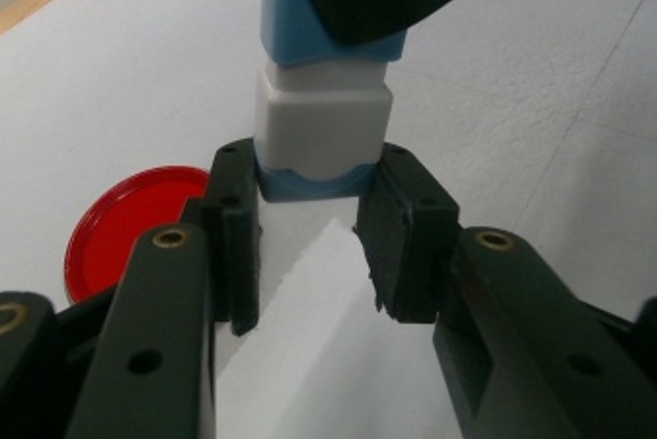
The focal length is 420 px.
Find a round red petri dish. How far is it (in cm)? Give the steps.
Location: (141, 203)
Edge pixels: (67, 282), (180, 166)
Apparent size = sqrt((180 - 67)^2 + (282 - 166)^2) = 162 px
Actual size: about 6.7 cm
Depth = focal length * actual size / apparent size = 420 * 6.7 / 162 = 17.4 cm
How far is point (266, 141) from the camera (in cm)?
9.9
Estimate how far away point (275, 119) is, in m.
0.094
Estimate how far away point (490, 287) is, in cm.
6.7
